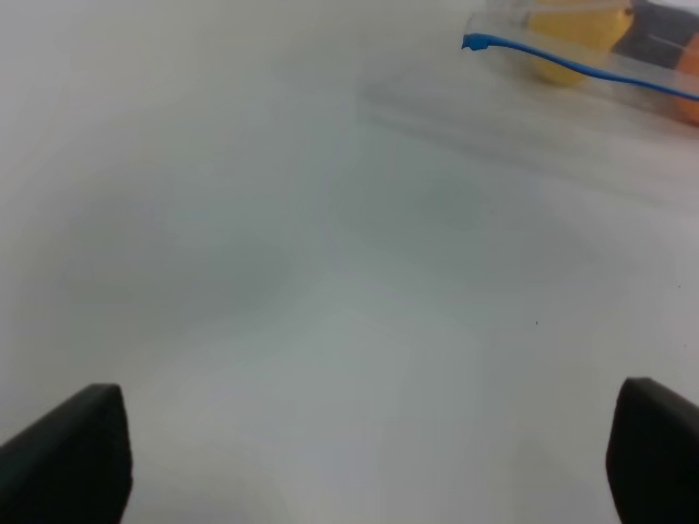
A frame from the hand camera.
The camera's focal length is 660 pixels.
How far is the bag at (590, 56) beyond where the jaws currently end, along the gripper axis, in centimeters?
Approx. 38.7 cm.
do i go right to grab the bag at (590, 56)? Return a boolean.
True
